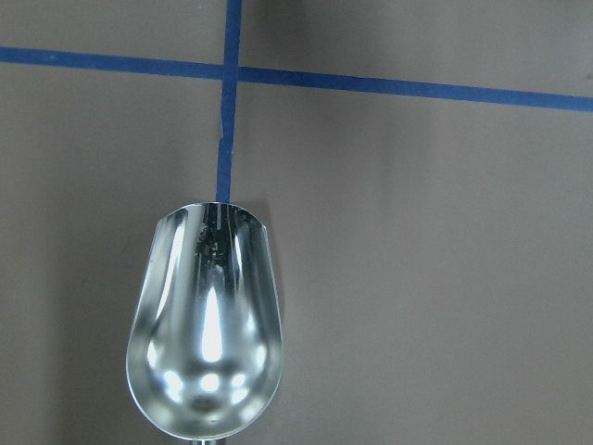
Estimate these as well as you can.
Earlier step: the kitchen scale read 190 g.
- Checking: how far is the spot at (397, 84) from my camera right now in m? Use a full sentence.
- The spot at (397, 84) has a depth from the camera of 0.302 metres.
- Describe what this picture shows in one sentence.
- An empty, shiny metal scoop lies on a plain grayish surface marked with crossing blue lines.
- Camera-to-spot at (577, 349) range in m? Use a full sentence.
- The distance from the camera to the spot at (577, 349) comes out to 0.330 metres.
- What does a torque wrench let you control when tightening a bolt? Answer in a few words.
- How much torque is applied
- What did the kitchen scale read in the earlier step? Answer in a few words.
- 190 g
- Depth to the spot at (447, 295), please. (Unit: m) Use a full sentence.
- The distance from the camera to the spot at (447, 295) is 0.319 metres.
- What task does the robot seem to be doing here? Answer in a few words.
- Possibly reaching for a metal scoop
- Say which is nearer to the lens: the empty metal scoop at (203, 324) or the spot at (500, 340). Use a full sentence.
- In the depth comparison of the empty metal scoop at (203, 324) and the spot at (500, 340), the closer one is the empty metal scoop at (203, 324).
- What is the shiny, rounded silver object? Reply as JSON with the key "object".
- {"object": "metal scoop"}
